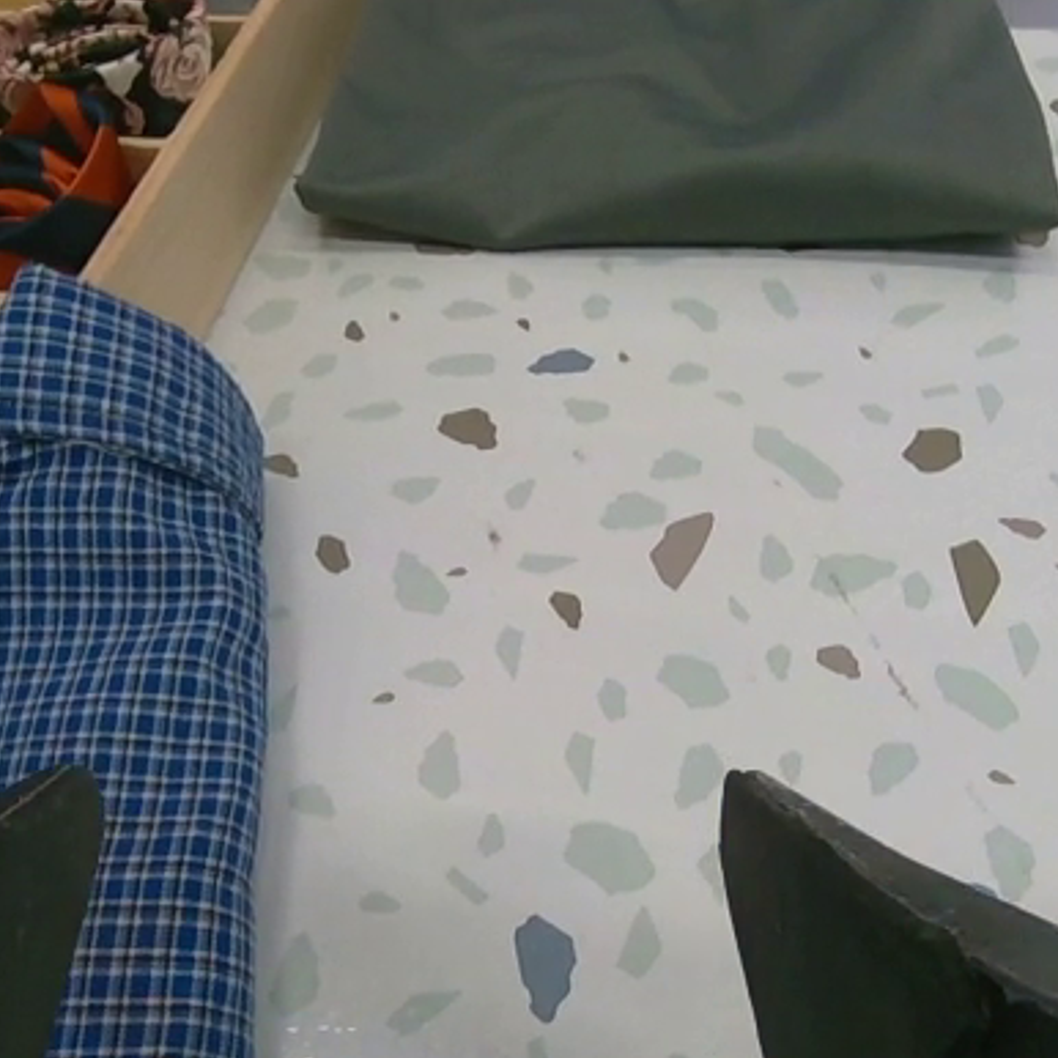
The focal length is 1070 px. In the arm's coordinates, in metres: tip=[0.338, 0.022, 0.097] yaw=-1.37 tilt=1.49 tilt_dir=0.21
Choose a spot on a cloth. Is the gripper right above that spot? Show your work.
Cloth: pixel (50, 165)
Where the gripper would land: (464, 1003)
Offset right in the picture ≈ -0.115 m
Offset up in the picture ≈ 0.226 m
Picture right, in the arm's axes = (cos(yaw), sin(yaw)) = (cos(-1.37), sin(-1.37)) = (0.199, -0.980)
Picture up, in the arm's axes = (-sin(yaw), cos(yaw)) = (0.980, 0.199)
Move = offset right · picture right + offset up · picture up = -0.115 · (0.199, -0.980) + 0.226 · (0.980, 0.199) = (0.199, 0.158) m
Goal = tip + move = (0.338, 0.022) + (0.199, 0.158) = (0.537, 0.180) m
Length of the move = √(0.199² + 0.158²) = 0.254 m
Lined up (within 0.02 m)? 0.254 ≥ 0.02, so no
